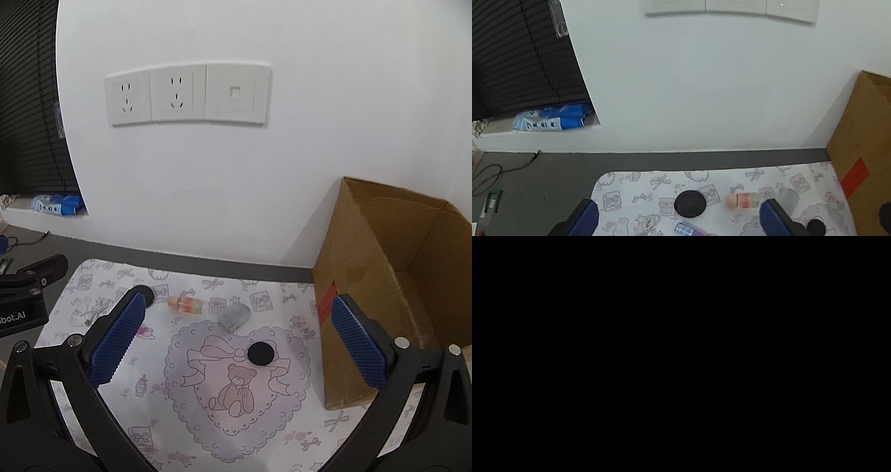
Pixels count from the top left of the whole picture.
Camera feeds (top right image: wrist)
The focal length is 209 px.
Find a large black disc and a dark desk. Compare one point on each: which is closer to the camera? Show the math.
Large black disc: pixel (690, 203), depth ≈ 34.5 cm
Dark desk: pixel (514, 189), depth ≈ 39.5 cm
Comparison: 34.5 < 39.5
Closer: large black disc
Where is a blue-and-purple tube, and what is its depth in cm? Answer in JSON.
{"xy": [696, 232], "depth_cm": 30.6}
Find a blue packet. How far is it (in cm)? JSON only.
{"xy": [552, 121], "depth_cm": 37.8}
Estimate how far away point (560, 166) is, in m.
0.438
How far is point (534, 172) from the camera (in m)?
0.428
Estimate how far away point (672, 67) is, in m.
0.306
